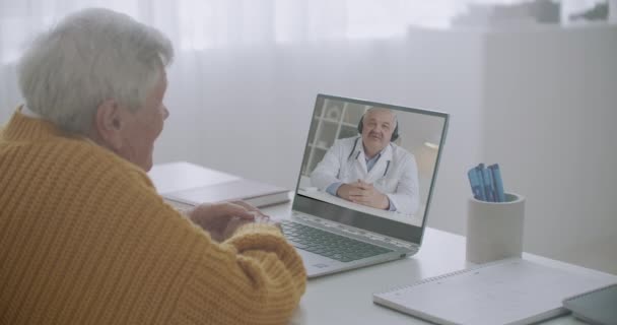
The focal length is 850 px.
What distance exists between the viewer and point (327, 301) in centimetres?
130

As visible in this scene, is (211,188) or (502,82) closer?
(211,188)

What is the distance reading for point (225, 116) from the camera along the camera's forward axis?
332cm

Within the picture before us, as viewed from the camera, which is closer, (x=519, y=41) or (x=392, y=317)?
(x=392, y=317)

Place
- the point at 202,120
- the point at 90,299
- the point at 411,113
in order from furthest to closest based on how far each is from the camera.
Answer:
the point at 202,120, the point at 411,113, the point at 90,299

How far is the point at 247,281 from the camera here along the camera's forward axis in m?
1.19

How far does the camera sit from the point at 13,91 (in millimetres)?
2783

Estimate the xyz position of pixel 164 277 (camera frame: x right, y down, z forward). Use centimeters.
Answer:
(-20, 16, 116)

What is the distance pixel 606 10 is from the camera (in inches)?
142

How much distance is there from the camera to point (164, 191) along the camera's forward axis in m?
1.94

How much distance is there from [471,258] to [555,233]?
7.75 feet

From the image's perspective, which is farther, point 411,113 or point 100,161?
point 411,113

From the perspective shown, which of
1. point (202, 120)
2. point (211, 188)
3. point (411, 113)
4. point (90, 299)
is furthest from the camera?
point (202, 120)

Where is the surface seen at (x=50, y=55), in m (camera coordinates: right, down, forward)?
(-0.38, -0.16, 1.24)

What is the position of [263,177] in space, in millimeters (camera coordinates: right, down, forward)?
(-188, 61, 3510)

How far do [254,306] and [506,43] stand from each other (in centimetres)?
271

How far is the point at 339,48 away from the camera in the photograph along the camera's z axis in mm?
3553

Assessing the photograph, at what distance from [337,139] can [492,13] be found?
2.22 metres

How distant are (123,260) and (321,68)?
2.43m

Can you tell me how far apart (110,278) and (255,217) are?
0.36 m

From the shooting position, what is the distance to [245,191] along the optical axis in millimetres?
1922

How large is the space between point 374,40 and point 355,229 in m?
2.13

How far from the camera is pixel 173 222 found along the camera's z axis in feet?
3.84
